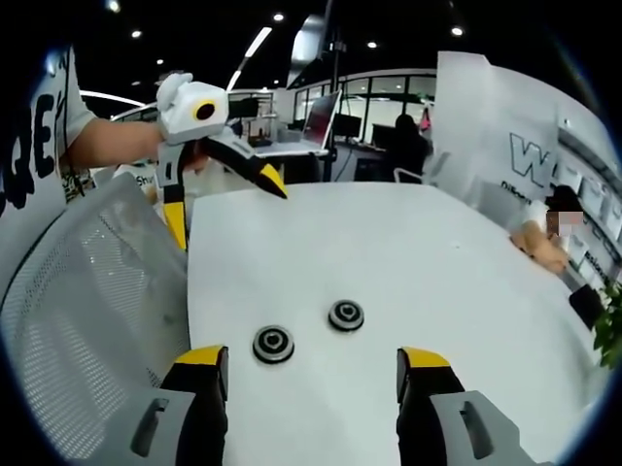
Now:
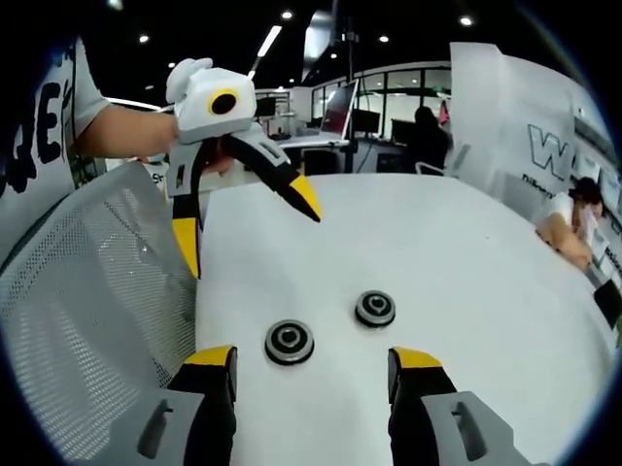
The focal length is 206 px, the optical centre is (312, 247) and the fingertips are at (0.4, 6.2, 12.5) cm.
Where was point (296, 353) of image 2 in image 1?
[279, 353]
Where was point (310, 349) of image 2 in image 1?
[291, 350]
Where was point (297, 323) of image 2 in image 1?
[280, 328]
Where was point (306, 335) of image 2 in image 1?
[287, 339]
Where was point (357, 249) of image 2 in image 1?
[331, 259]
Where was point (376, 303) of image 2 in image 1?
[347, 311]
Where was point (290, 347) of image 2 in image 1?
[274, 348]
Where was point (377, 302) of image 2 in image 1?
[347, 310]
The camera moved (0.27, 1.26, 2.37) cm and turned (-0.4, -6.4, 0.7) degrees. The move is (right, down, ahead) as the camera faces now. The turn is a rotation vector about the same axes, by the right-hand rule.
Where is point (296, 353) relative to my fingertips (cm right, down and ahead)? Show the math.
Match in image 1: (279, 353)
Lens distortion: small
Without the rotation = (279, 353) rotated by (0.4, 6.4, -0.7) degrees = (304, 350)
Disparity in x = 304 - 296 = 8 px, too small to triangulate
Estimated depth ≈ 15.4 cm
Right of the camera ≈ -1.3 cm
Down from the camera ≈ 8.7 cm
From the fingertips = (right, down, depth) - fingertips = (-1.3, 8.7, 15.4) - (0.4, 6.2, 12.5) = (-1.7, 2.5, 2.9) cm
Between the fingers? no
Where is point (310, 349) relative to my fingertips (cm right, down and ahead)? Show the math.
Match in image 1: (291, 350)
Lens distortion: small
Without the rotation = (291, 350) rotated by (0.4, 6.4, -0.7) degrees = (315, 348)
Disparity in x = 315 - 310 = 5 px, too small to triangulate
Estimated depth ≈ 16.2 cm
Right of the camera ≈ -0.2 cm
Down from the camera ≈ 8.7 cm
From the fingertips = (right, down, depth) - fingertips = (-0.2, 8.7, 16.2) - (0.4, 6.2, 12.5) = (-0.6, 2.5, 3.7) cm
Between the fingers? no
